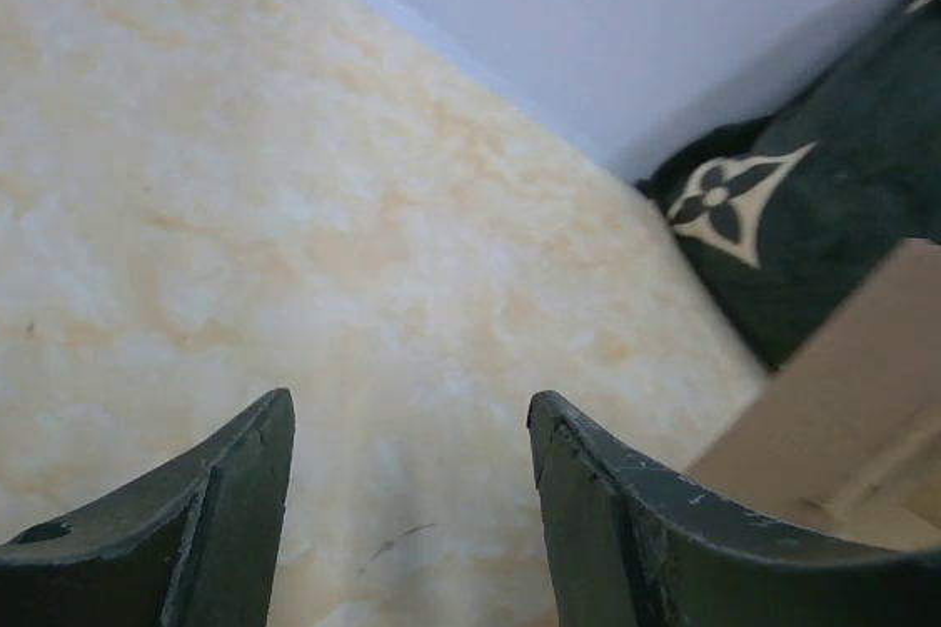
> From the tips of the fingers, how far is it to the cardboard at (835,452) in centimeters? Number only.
10.6
